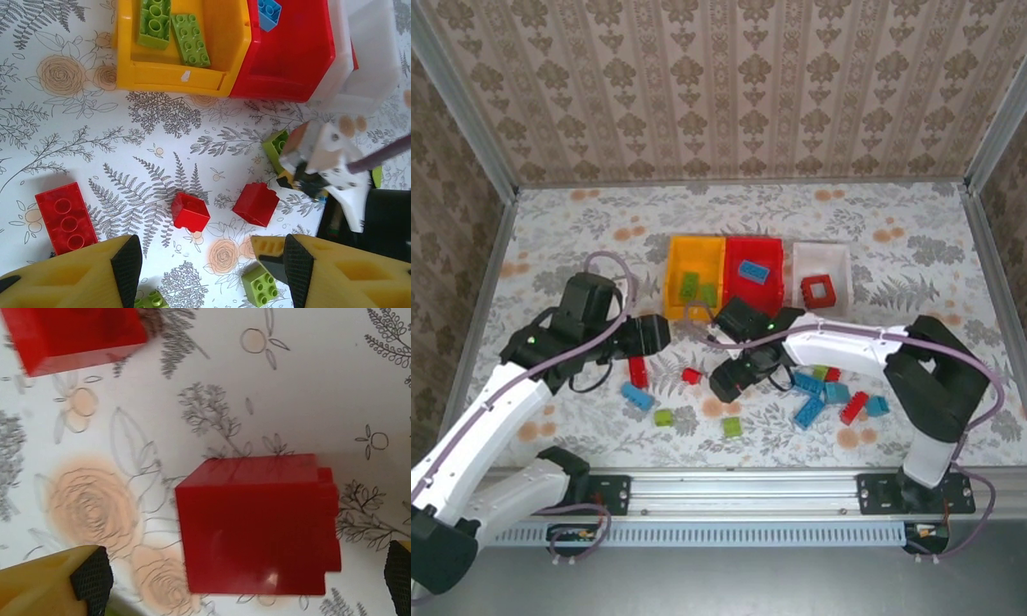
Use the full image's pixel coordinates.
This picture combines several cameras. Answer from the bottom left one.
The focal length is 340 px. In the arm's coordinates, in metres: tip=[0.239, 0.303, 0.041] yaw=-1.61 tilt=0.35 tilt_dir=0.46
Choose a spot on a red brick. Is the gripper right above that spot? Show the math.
Red brick: at (257, 522)
Spot straight below the gripper: (248, 559)
Gap right in the picture ~ 0.003 m
Gap up in the picture ~ 0.012 m
Picture right, in the arm's axes = (cos(yaw), sin(yaw)) = (cos(-1.61), sin(-1.61)) = (-0.039, -0.999)
Picture up, in the arm's axes = (-sin(yaw), cos(yaw)) = (0.999, -0.039)
Move = gap right * picture right + gap up * picture up = 0.003 * (-0.039, -0.999) + 0.012 * (0.999, -0.039) = (0.012, -0.003) m
Goal = tip + move = (0.239, 0.303) + (0.012, -0.003) = (0.251, 0.300) m
Distance to move = sqrt(0.012**2 + (-0.003)**2) = 0.012 m
Lined up (within 0.02 m)? 0.012 < 0.02, so yes
